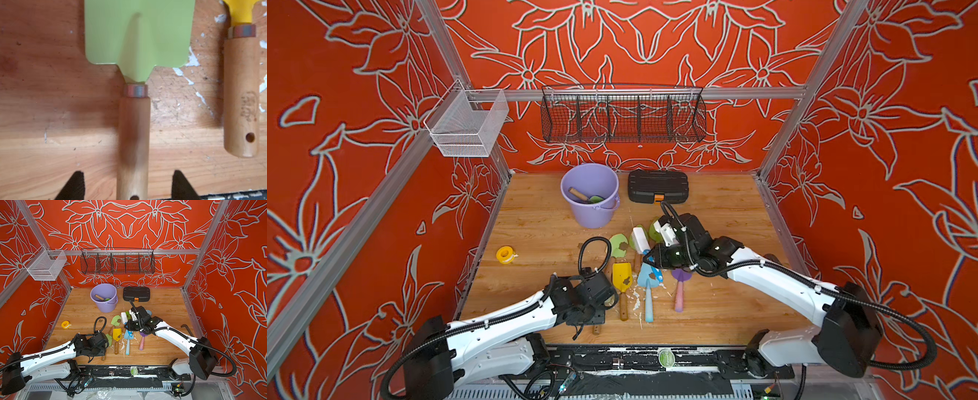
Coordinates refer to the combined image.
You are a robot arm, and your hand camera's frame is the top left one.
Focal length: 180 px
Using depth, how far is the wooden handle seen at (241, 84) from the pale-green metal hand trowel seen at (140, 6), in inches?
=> 3.4 in
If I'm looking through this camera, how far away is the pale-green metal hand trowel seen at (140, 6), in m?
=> 0.126 m
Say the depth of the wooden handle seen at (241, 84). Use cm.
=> 12.6 cm
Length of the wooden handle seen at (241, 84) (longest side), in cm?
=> 7.9 cm
